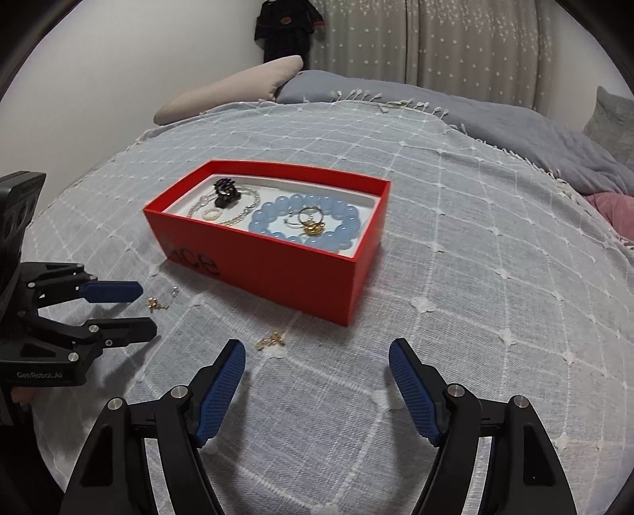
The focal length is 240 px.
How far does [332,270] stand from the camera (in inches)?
4.64

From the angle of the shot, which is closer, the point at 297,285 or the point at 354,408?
the point at 354,408

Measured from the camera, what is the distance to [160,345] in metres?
0.140

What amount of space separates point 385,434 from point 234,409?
0.081m

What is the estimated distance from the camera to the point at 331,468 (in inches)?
3.65

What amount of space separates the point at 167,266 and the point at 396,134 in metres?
0.491

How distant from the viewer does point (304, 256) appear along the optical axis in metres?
0.118

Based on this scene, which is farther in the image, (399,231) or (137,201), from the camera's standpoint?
(137,201)

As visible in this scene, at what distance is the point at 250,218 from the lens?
0.563 feet

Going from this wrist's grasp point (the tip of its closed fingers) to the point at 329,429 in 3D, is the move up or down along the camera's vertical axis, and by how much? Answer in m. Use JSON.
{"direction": "down", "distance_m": 0.040}

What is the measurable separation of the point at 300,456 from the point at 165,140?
2.601ft

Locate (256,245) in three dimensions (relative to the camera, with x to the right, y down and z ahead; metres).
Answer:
(-0.033, -0.018, 0.128)

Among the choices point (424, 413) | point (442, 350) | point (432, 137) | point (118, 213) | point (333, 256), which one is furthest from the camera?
point (432, 137)

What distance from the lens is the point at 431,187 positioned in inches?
10.73

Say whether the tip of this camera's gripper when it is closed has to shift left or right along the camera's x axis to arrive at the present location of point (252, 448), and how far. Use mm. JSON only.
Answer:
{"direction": "left", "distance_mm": 34}

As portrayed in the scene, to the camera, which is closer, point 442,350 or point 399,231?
point 442,350

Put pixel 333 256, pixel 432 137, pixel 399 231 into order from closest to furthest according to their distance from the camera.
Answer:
pixel 333 256 < pixel 399 231 < pixel 432 137

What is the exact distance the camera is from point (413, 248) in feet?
0.643

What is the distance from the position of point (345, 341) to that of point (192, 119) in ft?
2.924

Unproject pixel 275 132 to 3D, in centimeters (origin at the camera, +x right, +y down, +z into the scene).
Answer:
(-8.7, -30.5, 43.9)

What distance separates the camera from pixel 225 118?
0.597 m

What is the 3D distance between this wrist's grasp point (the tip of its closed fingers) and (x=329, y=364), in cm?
1.4

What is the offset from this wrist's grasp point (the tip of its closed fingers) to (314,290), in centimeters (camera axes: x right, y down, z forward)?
(-0.3, -3.0, 0.7)

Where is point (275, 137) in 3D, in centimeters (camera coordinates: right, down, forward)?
(-8.2, -27.5, 41.2)

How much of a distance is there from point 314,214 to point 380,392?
0.122m

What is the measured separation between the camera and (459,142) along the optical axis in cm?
42.0

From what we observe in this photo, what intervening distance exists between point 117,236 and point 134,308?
14.8cm
